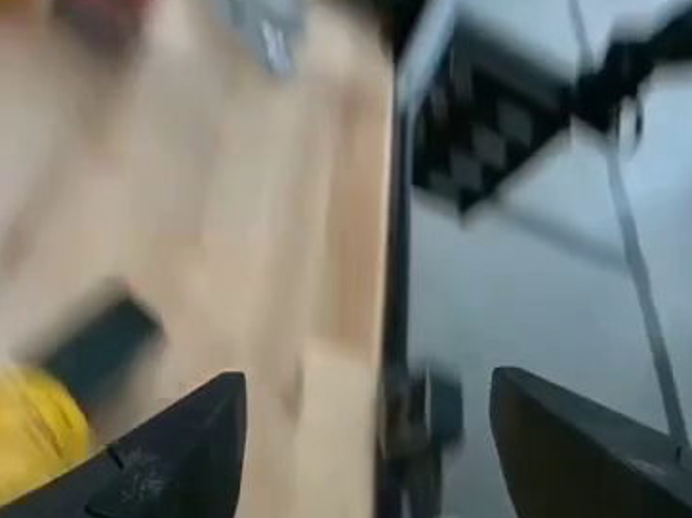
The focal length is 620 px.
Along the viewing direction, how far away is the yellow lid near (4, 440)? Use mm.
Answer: roughly 183 mm
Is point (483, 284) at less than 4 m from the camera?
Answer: yes
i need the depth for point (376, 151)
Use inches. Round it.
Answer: roughly 21 in
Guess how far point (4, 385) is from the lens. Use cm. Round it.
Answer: roughly 19 cm
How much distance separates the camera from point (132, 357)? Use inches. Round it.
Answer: roughly 10 in
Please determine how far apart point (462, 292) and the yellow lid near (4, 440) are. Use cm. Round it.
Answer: roughly 160 cm
